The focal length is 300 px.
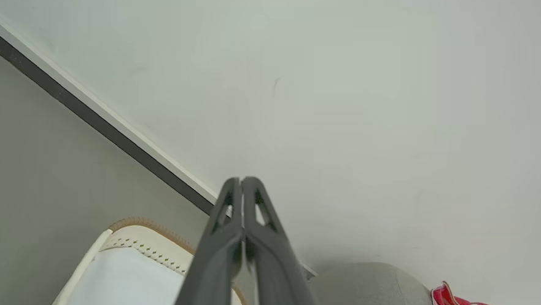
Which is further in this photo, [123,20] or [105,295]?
[123,20]

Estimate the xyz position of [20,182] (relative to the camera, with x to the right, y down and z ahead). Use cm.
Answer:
(-42.9, 5.1, 46.1)

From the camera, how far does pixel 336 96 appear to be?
1.987 ft

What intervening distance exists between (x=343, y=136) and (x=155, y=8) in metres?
0.441

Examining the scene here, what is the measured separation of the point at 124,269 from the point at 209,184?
1.039 ft

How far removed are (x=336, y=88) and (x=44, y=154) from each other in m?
0.574

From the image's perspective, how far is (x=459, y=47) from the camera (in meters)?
0.549

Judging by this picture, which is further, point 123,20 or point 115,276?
point 123,20

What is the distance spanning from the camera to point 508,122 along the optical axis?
2.045 ft

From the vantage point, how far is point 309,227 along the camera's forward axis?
80.4cm

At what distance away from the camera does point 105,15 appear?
525 mm

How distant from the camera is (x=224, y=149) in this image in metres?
0.679

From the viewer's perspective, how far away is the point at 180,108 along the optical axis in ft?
2.053

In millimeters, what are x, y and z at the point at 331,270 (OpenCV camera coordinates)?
(150, 292, 748)

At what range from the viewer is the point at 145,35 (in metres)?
0.545

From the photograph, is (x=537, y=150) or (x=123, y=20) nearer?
(x=123, y=20)

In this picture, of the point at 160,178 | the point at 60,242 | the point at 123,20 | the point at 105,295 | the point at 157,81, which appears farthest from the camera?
the point at 160,178

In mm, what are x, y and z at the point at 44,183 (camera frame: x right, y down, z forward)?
(-408, 56, 492)

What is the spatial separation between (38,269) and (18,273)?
28mm

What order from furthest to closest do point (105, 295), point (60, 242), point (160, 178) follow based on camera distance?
point (160, 178)
point (60, 242)
point (105, 295)

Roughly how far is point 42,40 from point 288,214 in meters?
0.674

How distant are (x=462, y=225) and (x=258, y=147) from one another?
0.544m

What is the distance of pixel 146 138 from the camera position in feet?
2.186
